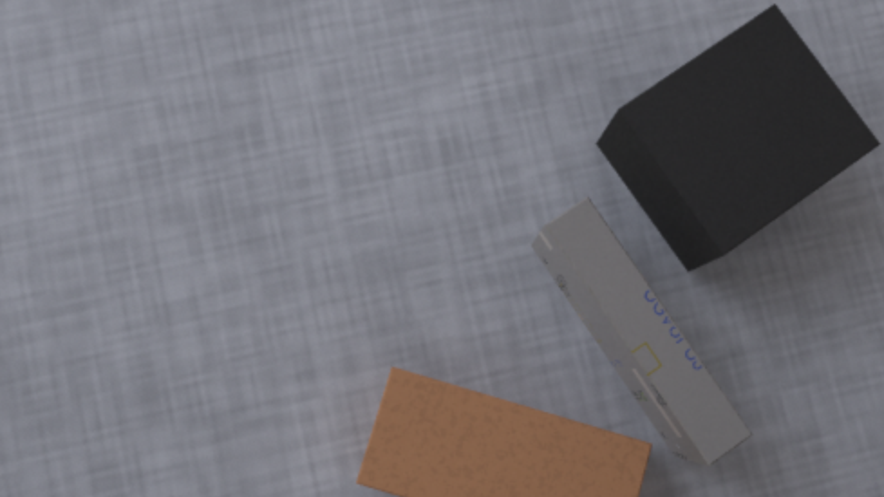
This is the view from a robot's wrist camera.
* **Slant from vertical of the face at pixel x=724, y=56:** 90 deg
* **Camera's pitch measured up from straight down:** 8 deg
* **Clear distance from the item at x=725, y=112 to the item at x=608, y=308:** 29 mm
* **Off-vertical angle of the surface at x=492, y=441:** 90 deg
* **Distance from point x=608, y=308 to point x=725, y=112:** 88 mm
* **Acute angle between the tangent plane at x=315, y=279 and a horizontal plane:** 0 deg
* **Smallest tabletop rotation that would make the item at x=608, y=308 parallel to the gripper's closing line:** 56 deg
